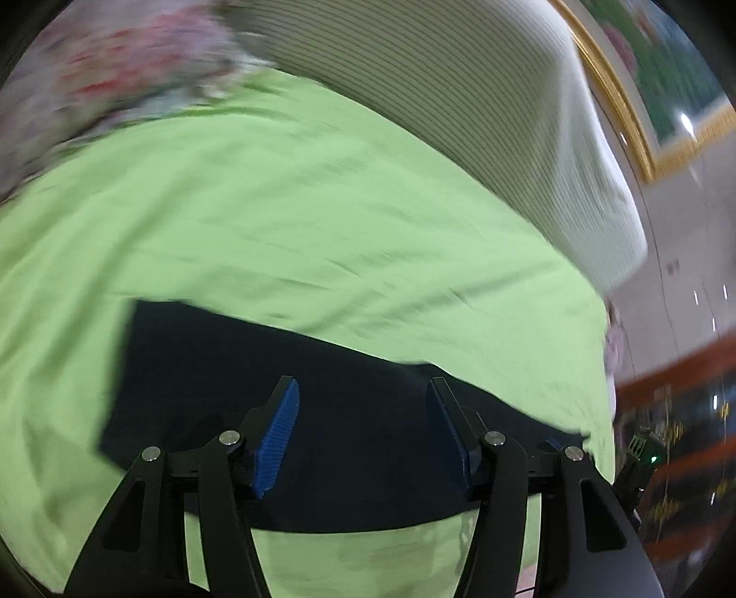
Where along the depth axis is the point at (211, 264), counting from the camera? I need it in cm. roughly 22.4 centimeters
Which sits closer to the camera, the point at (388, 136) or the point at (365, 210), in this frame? the point at (365, 210)
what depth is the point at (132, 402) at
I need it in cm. roughly 15.0 centimeters
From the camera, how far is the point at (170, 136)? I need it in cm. roughly 22.6 centimeters
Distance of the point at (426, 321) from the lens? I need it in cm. roughly 34.2 centimeters
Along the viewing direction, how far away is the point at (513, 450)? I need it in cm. roughly 6.5 centimeters
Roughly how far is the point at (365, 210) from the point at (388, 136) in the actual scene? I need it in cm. roughly 16.6 centimeters
